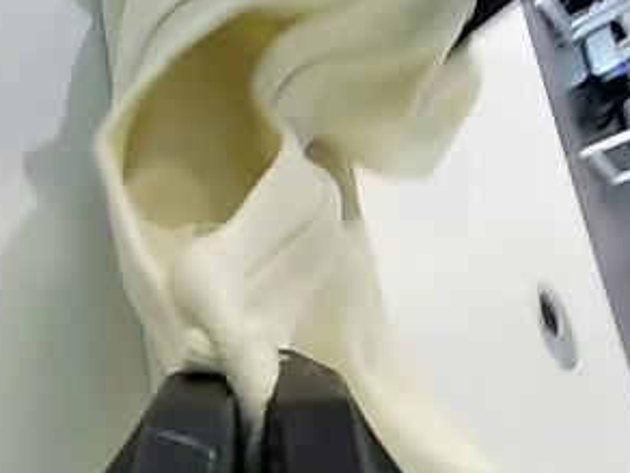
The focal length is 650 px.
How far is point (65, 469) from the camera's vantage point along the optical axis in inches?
5.15

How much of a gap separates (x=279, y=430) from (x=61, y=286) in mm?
100

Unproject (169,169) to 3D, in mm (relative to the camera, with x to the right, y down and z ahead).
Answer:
(-34, -15, 154)

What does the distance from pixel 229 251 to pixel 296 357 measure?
2.5cm

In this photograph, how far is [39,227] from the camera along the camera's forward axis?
152 mm

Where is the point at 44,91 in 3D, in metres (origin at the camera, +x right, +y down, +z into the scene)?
(-0.070, -0.037, 0.171)

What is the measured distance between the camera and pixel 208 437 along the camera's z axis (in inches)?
2.60

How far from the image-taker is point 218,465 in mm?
63

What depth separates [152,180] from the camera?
0.15m

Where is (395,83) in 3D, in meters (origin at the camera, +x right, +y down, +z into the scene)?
(0.019, -0.036, 0.165)

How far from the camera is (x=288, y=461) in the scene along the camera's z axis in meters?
0.06

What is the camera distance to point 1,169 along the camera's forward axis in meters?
0.15

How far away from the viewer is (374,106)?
166 millimetres

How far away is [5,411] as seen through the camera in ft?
0.41
